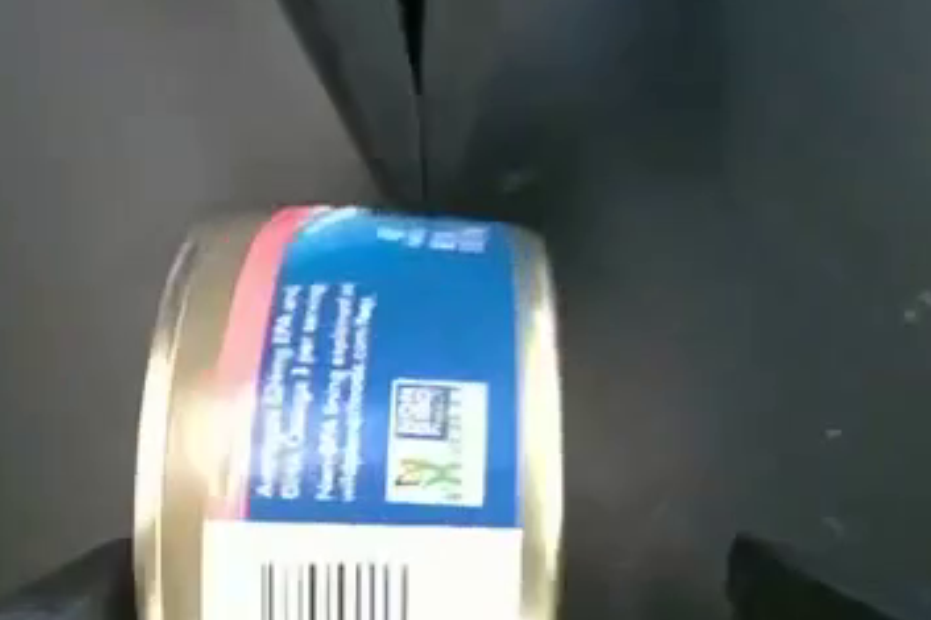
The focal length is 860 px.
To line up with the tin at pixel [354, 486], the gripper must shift left.
